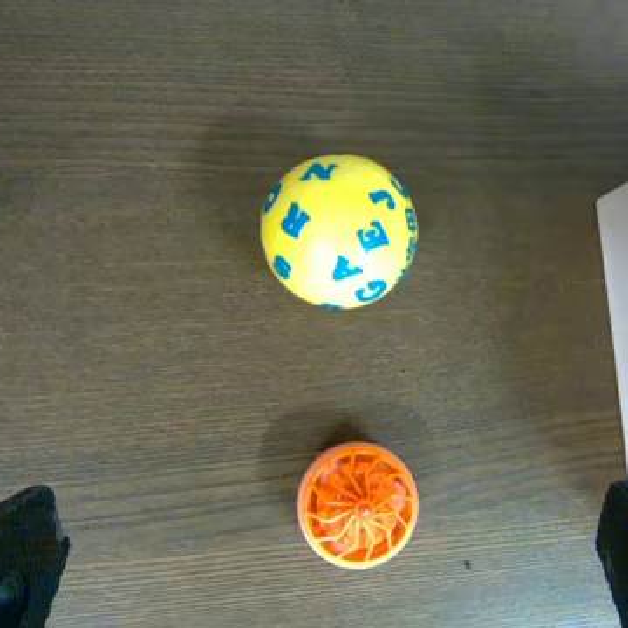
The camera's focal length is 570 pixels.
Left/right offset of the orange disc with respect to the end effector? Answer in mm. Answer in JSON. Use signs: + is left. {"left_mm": -8}
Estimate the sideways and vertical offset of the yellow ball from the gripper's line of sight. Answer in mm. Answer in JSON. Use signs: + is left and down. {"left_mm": 0, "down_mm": -13}
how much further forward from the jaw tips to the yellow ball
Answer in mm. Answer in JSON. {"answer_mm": 140}
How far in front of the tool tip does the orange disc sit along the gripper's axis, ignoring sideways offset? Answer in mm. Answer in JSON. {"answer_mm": 107}
